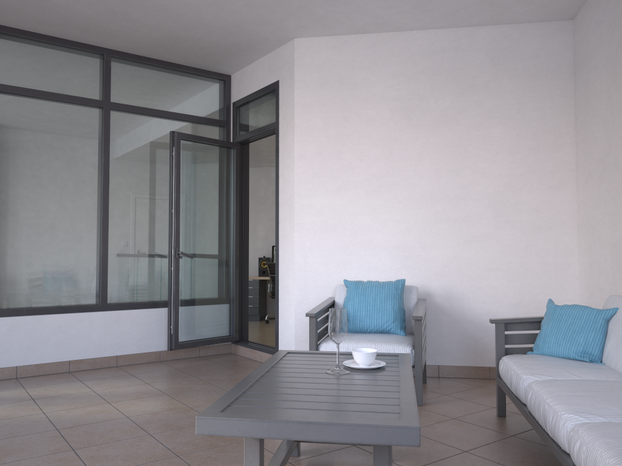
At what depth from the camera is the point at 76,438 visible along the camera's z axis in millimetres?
2933

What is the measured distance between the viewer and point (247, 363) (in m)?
4.97

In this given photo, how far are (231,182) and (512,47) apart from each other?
9.38ft

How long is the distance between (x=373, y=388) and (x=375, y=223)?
2530 mm

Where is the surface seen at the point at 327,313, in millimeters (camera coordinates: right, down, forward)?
(137, 683, 4568)

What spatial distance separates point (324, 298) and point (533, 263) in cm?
172

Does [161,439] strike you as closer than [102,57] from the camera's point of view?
Yes

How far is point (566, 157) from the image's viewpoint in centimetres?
432

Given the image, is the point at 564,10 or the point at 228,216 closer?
the point at 564,10

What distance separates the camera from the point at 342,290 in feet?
14.2

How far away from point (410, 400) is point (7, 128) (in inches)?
161

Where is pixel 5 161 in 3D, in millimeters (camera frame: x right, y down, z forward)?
(-2518, -594, 4443)

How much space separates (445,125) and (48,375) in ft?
12.8

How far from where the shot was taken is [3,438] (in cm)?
293

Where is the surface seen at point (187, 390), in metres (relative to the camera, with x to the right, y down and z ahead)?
(-0.91, 1.17, 3.98)

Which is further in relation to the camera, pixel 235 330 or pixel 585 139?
pixel 235 330

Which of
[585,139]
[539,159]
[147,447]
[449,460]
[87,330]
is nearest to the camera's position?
[449,460]

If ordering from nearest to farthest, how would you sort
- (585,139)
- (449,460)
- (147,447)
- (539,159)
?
(449,460) → (147,447) → (585,139) → (539,159)

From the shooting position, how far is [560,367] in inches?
110

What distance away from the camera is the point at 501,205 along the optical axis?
14.4 ft

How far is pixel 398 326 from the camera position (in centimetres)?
395

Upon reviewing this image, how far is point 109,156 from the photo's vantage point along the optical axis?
4.91 meters

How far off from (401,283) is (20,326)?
10.2 ft
